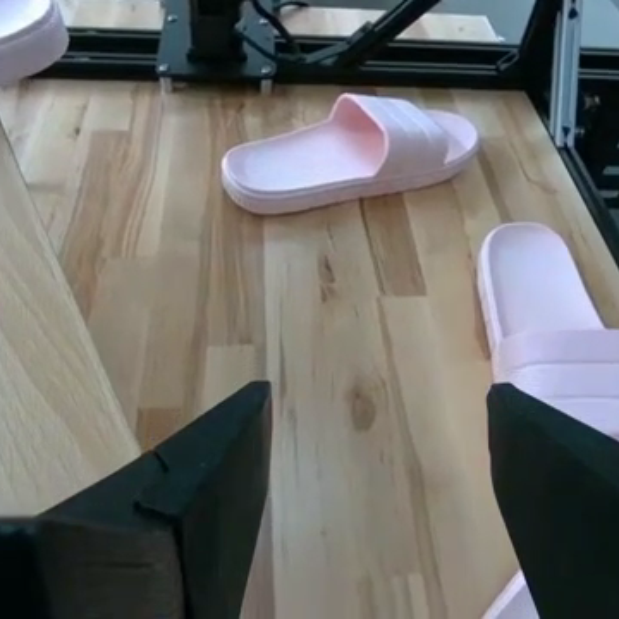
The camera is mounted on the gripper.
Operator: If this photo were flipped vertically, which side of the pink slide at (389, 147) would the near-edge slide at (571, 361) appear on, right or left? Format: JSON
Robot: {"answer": "right"}
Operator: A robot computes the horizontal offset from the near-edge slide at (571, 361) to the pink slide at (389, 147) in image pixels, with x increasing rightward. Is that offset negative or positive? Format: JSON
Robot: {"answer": "negative"}
